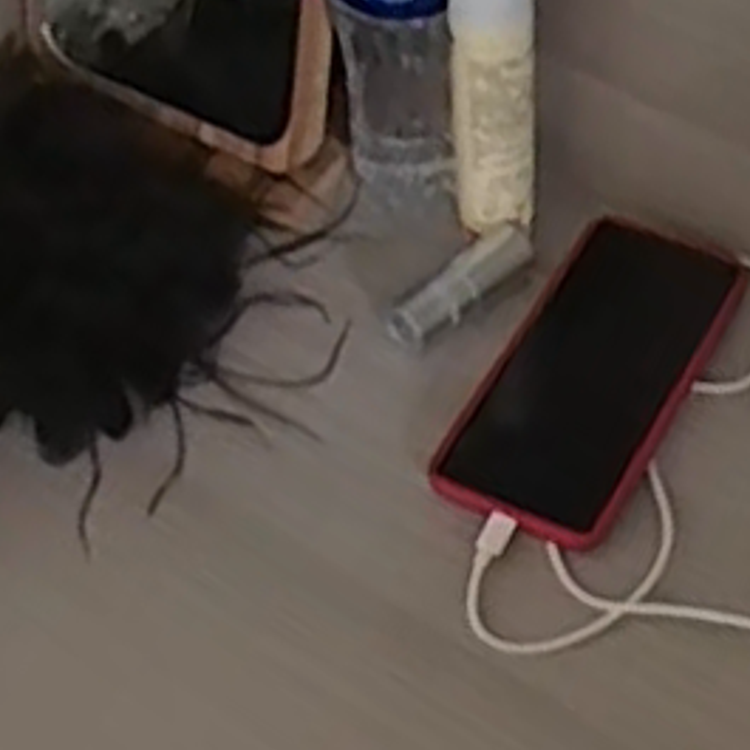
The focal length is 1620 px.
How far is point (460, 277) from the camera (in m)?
0.694
